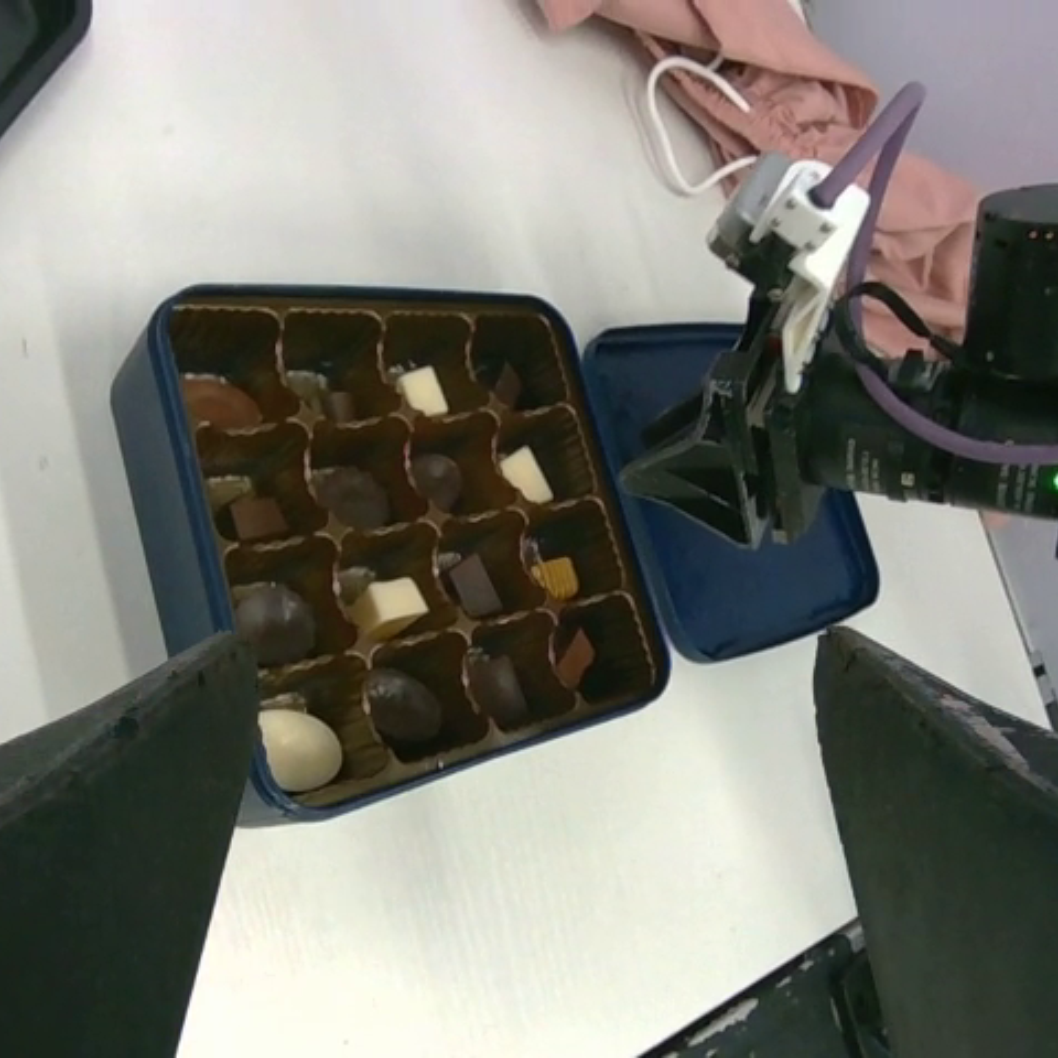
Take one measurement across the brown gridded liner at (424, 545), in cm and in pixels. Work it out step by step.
Physical size ~ 18.0 cm
Opposite edges: (349, 300), (488, 755)
Size in pixels = sqrt((488 - 349)**2 + (755 - 300)**2) = 476 px
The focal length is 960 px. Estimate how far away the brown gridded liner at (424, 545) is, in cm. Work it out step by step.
Distance = focal length * physical size / size in pixels = 960 * 18.0 / 476 = 36.3 cm
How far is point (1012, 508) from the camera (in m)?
0.36
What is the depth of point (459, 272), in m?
0.47
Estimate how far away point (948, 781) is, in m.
0.10
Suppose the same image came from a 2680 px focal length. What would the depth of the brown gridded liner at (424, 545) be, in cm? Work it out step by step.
Distance = focal length * physical size / size in pixels = 2680 * 18.0 / 476 = 101.3 cm
